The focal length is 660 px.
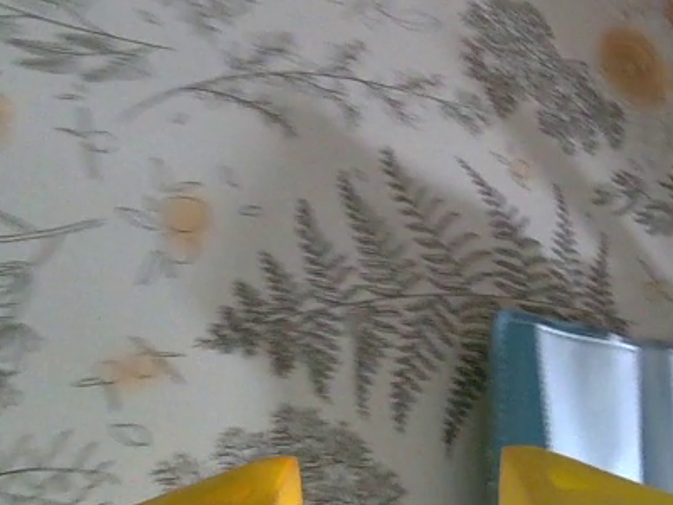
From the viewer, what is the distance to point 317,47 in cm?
22.3

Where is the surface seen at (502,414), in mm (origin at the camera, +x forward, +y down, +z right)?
(193, 49, 50)

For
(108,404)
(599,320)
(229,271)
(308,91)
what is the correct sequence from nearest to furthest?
(108,404)
(229,271)
(308,91)
(599,320)

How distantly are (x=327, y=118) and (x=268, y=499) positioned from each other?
15.7cm

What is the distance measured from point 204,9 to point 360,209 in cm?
8.1

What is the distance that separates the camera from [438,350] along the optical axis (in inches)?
8.23

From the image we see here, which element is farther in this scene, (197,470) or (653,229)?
(653,229)

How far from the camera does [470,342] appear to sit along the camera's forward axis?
214mm

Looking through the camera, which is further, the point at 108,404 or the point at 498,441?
the point at 498,441

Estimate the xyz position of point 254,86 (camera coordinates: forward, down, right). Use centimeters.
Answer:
(21.0, -5.3, -2.6)

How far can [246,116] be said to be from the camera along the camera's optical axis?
8.12 inches

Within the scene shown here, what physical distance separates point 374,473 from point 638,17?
0.788ft

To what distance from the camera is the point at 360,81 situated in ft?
0.740

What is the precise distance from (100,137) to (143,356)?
62 millimetres

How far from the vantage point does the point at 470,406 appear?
0.208 meters

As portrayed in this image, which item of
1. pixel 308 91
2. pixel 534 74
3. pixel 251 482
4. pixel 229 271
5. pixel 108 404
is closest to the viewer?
pixel 251 482

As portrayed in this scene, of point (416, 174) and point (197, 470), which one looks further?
point (416, 174)

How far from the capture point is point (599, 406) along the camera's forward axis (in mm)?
213

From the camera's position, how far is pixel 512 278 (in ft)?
0.746

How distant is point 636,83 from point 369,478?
20.8cm

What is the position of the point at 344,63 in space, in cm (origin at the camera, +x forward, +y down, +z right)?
(22.5, -6.5, 0.3)

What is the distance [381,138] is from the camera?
22.2 centimetres

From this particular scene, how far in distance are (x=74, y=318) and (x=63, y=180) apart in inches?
1.48
